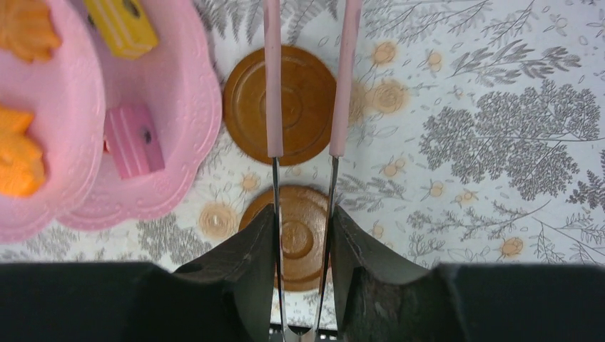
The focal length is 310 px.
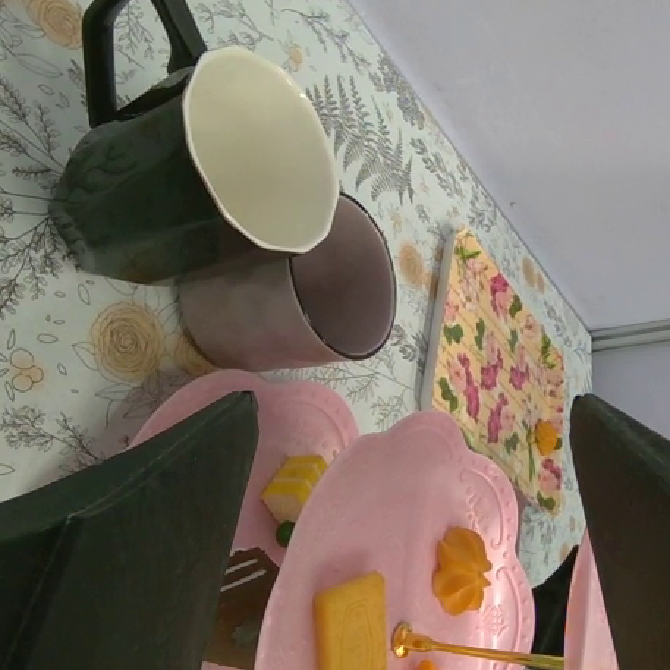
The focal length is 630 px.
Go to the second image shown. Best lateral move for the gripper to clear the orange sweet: left.
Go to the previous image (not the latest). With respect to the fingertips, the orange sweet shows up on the left side of the frame.
